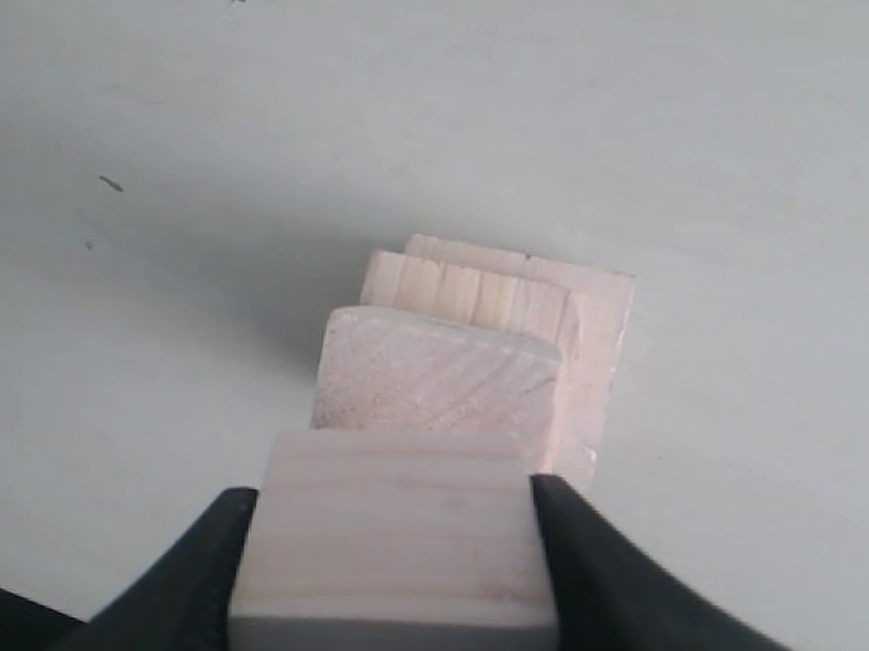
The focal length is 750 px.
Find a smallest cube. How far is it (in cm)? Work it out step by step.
Position in the image: (392, 602)
Edge pixels: (238, 577), (546, 577)
Apparent size = 546 - 238 = 308 px
Actual size ≈ 4.1 cm
Depth = focal length · actual size / apparent size = 750 · 4.1 / 308 = 10.0 cm
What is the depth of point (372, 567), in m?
0.102
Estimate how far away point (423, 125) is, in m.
0.342
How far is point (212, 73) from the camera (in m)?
0.360
